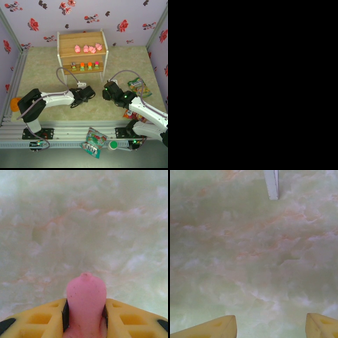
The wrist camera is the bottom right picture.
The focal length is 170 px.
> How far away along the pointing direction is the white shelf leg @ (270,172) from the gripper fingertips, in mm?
~132mm
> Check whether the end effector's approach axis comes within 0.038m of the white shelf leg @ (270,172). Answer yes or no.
no
